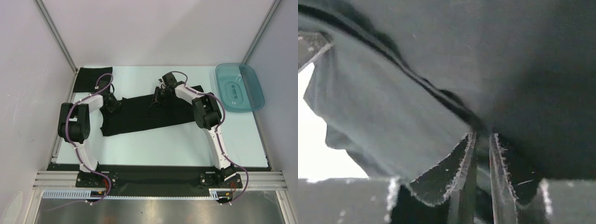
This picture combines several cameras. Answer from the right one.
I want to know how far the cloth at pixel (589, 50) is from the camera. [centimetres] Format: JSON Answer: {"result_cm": 10.5}
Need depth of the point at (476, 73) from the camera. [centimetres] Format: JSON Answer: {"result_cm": 14.5}
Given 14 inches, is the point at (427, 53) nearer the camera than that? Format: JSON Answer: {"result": true}
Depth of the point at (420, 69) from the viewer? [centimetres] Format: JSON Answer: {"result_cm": 17.6}
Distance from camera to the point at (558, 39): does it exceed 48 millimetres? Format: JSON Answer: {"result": true}
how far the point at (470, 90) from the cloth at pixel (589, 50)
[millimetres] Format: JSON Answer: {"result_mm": 62}
